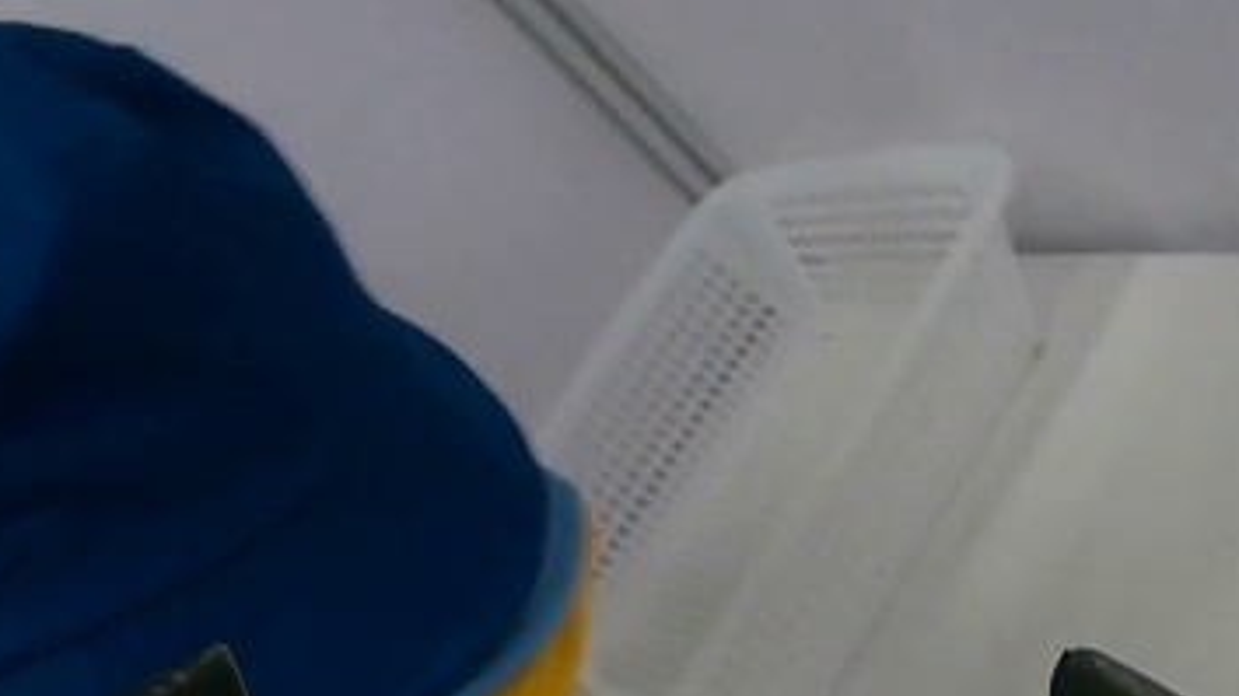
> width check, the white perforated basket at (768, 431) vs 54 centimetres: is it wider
No.
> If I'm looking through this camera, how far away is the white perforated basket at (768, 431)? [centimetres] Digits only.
84.2
